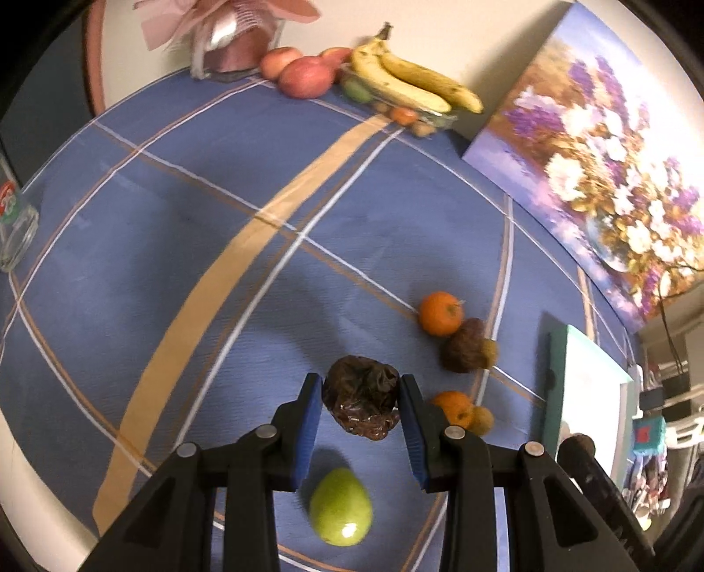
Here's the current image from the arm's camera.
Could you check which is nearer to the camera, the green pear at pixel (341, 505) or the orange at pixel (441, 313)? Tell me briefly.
The green pear.

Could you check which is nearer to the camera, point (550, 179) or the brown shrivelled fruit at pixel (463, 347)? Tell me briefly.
The brown shrivelled fruit at pixel (463, 347).

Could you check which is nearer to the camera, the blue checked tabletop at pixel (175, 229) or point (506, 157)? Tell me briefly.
The blue checked tabletop at pixel (175, 229).

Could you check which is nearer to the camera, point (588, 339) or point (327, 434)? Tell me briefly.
Point (327, 434).

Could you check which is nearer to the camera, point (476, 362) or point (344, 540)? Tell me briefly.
Point (344, 540).

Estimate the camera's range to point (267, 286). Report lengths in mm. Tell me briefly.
Somewhere near 191mm.

